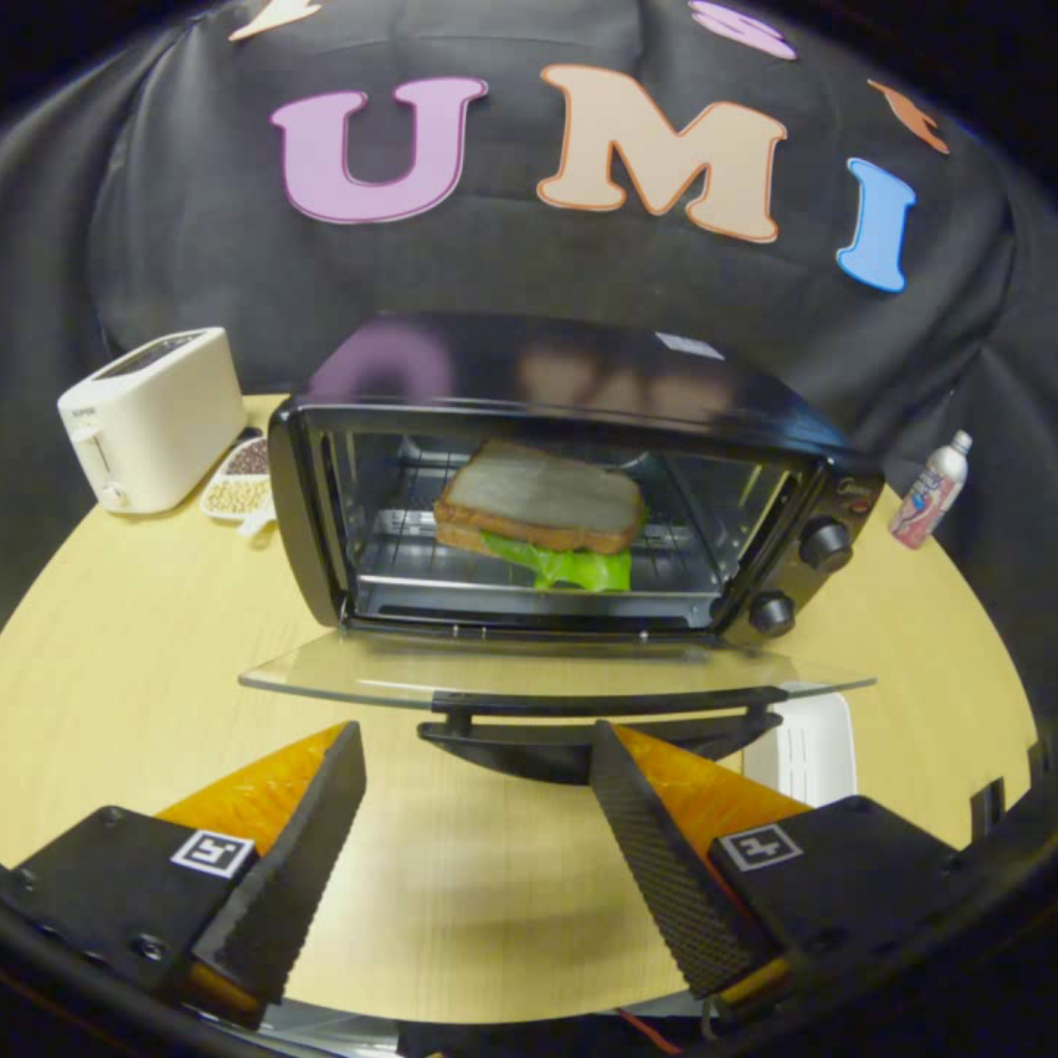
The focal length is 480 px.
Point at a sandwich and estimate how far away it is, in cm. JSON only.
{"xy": [534, 509], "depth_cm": 29.1}
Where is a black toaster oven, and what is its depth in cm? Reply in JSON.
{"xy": [638, 401], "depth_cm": 22.7}
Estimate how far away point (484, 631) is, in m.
0.316
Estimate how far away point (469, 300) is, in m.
0.587
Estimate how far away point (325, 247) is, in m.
0.515
